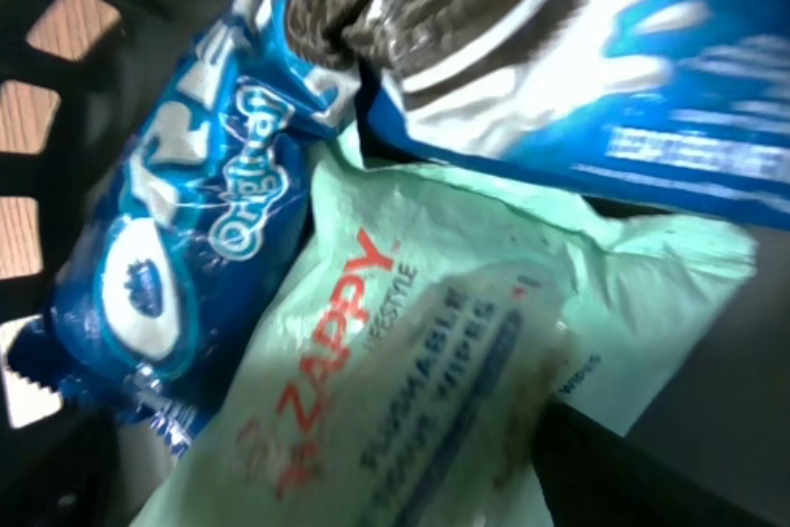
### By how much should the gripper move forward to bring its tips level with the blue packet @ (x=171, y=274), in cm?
approx. 1.0 cm

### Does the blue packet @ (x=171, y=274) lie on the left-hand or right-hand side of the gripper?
left

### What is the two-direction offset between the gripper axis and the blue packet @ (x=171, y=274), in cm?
left 2.6 cm, up 2.9 cm

